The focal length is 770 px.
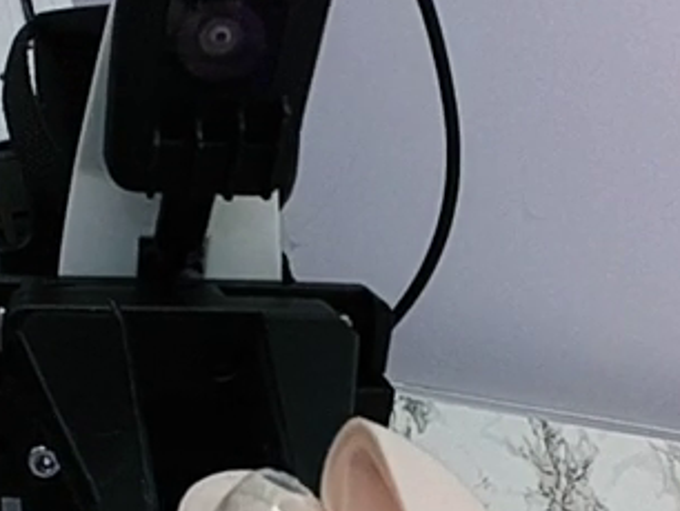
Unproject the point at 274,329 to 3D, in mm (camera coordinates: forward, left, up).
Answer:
(150, 13, -15)

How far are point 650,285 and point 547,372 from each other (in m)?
0.129

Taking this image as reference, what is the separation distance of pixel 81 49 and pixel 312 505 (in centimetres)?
16.7

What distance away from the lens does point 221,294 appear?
0.162m

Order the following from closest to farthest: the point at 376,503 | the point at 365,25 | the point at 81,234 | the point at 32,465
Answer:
the point at 376,503
the point at 32,465
the point at 81,234
the point at 365,25

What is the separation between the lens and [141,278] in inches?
6.56

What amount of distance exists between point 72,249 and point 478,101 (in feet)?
1.520

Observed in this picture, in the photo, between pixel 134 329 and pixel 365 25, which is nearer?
pixel 134 329

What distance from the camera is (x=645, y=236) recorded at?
25.13 inches

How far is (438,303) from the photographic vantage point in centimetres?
67.1

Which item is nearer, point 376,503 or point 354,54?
point 376,503

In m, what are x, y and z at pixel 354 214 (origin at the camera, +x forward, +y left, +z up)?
(0.630, -0.012, 0.034)

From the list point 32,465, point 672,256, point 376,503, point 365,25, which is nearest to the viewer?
point 376,503

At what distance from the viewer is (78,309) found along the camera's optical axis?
0.140 meters

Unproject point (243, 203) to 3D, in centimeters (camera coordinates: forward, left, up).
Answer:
(17.3, 2.2, 1.2)

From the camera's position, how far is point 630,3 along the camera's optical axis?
54.0 centimetres

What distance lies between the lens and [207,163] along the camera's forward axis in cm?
13.9

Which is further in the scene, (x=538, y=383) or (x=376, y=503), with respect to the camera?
(x=538, y=383)

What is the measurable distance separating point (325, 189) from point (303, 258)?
67mm

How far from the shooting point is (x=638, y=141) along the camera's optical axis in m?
0.596

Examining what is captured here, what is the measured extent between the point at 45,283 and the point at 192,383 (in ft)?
0.127

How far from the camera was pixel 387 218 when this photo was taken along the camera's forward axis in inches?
24.87

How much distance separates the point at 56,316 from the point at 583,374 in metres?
0.652
